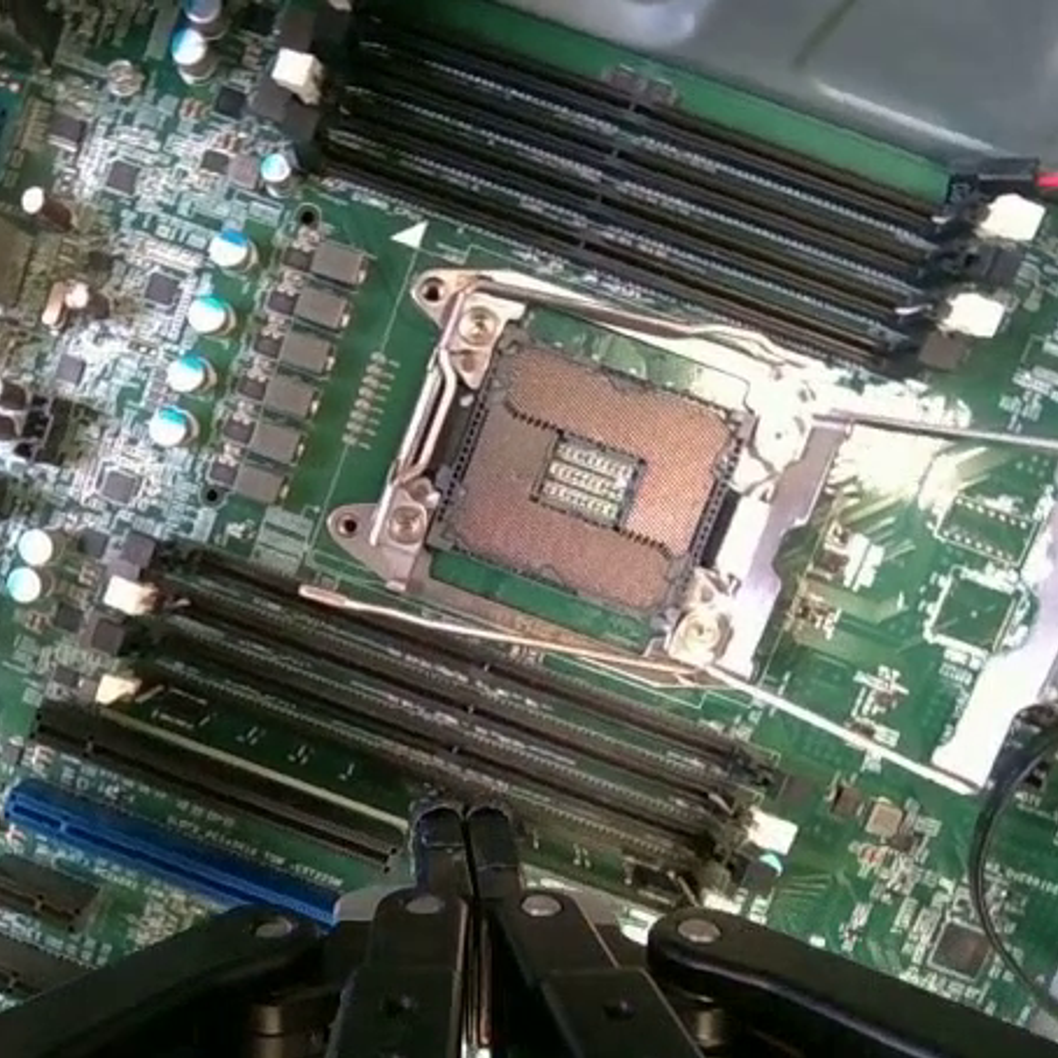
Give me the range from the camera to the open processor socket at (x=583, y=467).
The camera is 207 mm from the open processor socket at (x=583, y=467).
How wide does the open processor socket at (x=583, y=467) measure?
Approximately 60 mm.
